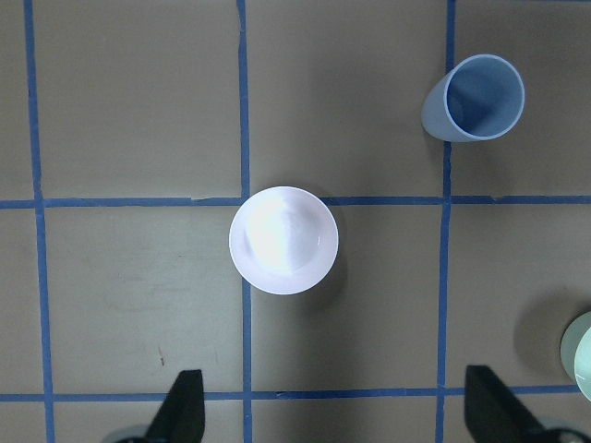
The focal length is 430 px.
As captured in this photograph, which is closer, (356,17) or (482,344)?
(356,17)

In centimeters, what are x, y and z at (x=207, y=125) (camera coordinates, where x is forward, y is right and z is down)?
(49.2, -10.6, -10.9)

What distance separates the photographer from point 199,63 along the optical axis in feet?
1.594

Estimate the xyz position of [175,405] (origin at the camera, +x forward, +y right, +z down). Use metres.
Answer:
(0.121, -0.035, 0.053)

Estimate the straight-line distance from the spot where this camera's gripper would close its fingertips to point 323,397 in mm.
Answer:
397

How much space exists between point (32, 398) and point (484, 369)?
0.555 metres

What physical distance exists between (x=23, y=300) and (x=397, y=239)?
1.466 feet

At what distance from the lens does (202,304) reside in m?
0.508

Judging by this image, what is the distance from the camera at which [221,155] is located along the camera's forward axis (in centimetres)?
49.6

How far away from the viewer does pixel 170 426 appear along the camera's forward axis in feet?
0.369

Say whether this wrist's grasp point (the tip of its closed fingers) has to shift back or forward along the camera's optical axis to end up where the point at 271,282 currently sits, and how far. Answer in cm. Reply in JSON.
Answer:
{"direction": "forward", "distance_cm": 33.0}

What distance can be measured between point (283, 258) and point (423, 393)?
0.243 meters

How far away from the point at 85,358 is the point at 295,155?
1.138ft

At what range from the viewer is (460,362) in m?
0.528

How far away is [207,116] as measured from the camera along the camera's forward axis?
0.491m

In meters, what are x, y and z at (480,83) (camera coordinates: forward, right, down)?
(0.444, 0.188, -0.143)

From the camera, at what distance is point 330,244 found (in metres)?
0.491

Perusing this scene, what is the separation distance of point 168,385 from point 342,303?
0.231m

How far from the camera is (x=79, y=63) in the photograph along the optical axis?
48.0 cm

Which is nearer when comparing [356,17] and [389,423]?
[356,17]

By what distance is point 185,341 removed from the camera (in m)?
0.511

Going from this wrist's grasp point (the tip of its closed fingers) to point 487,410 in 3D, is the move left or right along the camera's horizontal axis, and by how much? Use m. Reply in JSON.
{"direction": "right", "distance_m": 0.045}

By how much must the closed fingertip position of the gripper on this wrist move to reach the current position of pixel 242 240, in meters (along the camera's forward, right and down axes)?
(0.332, -0.078, -0.036)

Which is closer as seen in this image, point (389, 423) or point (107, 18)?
point (107, 18)

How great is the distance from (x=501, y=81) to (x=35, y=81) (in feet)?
1.643
